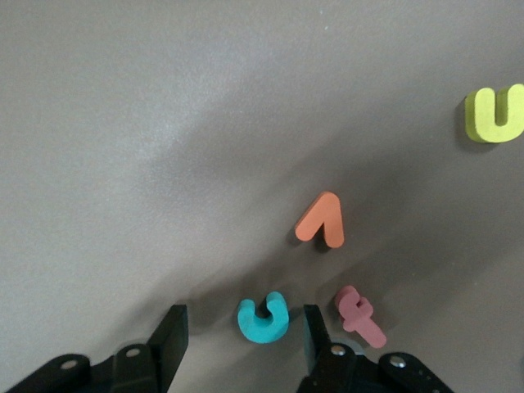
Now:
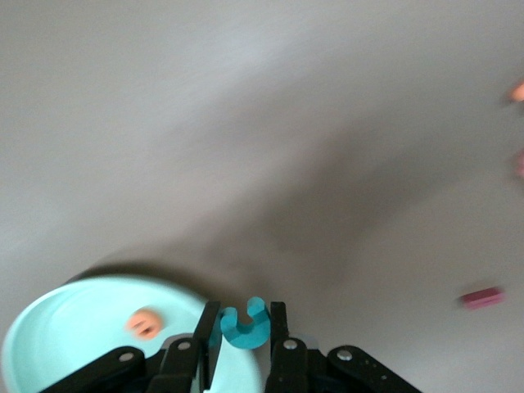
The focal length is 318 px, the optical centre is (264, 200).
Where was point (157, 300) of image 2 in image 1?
out of view
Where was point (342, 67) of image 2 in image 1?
[73, 229]
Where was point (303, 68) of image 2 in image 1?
[24, 237]
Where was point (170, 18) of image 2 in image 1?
out of view
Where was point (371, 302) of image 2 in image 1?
out of view
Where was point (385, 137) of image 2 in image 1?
[153, 305]
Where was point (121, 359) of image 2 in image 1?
on the gripper
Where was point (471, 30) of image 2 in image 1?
[220, 168]
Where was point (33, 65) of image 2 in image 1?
out of view
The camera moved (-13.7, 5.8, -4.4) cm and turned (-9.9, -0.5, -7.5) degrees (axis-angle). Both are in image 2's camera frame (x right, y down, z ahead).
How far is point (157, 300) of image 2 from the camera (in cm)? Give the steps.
Match in image 1: out of view, so can't triangulate
Depth ≈ 24.3 cm
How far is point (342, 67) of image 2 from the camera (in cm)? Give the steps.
Match in image 1: (73, 229)
Lens distortion: small
Corrected for the turn = (73, 229) rotated by (9.9, 0.5, 7.5) degrees = (77, 149)
Shift in x = 77 - 342 = -265 px
Pixels from centre = 77 - 264 = -187 px
Depth = (focal length × move right - pixels from centre × move ahead) / shift = (318 × (-13.7) - (-187) × (-4.4)) / (-265) = (-4356.6 - 822.8) / (-265) = -5179.4 / (-265) = 19.5 cm
